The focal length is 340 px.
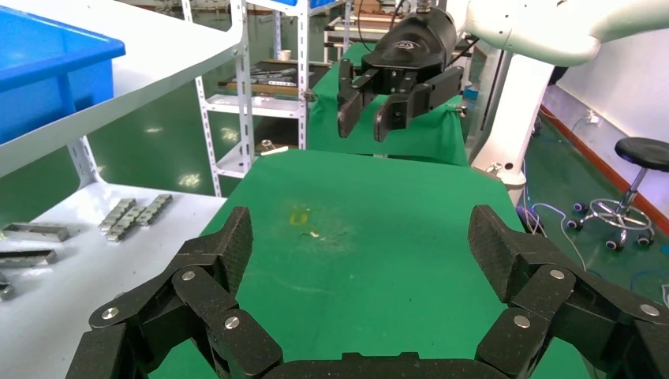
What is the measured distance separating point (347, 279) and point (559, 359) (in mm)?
299

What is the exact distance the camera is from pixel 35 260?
2.188ft

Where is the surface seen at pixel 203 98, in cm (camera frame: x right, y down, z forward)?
(-59.1, -43.0, 153.9)

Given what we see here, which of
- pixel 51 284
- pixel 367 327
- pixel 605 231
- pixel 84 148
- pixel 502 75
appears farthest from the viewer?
pixel 605 231

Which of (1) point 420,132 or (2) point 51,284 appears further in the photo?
(1) point 420,132

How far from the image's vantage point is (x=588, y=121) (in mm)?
3219

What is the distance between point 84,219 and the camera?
2.611 ft

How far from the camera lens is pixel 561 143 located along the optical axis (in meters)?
3.426

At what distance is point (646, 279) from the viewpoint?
190.4 centimetres

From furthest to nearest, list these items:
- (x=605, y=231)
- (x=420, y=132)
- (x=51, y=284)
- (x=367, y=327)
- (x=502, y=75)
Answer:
(x=605, y=231), (x=502, y=75), (x=420, y=132), (x=51, y=284), (x=367, y=327)

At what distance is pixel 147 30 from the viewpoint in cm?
65.0

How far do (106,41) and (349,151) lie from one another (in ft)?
3.853

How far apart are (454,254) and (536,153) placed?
10.178ft

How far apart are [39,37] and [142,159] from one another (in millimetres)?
2506

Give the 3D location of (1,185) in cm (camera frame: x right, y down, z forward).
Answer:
(-222.9, -5.3, 227.2)

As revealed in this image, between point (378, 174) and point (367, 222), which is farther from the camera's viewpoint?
point (378, 174)

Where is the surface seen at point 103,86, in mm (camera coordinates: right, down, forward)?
(-247, -114, 362)

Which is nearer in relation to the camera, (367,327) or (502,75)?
(367,327)

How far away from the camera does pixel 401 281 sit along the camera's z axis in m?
0.542

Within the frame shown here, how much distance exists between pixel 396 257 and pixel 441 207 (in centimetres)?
19.5

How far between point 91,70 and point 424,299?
0.502 m

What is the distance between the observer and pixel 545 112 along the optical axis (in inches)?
156.79

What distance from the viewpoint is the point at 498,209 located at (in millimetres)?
725
